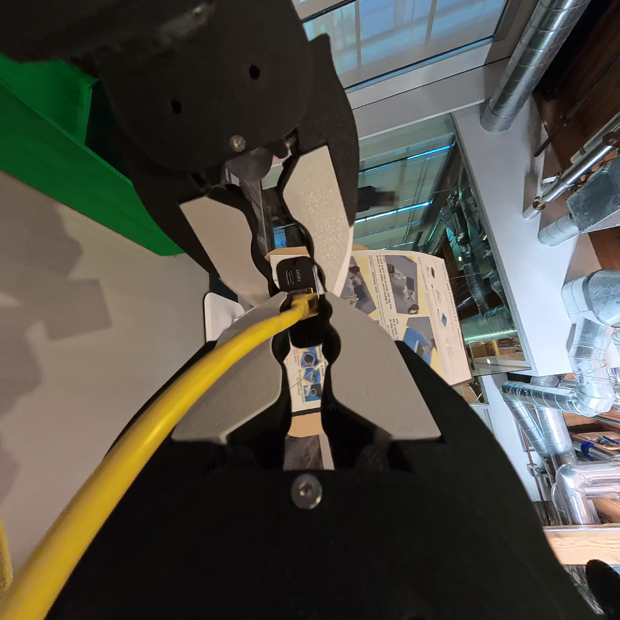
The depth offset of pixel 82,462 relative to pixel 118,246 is -8.3 centimeters.
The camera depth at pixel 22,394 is 22.7 centimeters.
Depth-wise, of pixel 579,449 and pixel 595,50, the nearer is pixel 595,50.
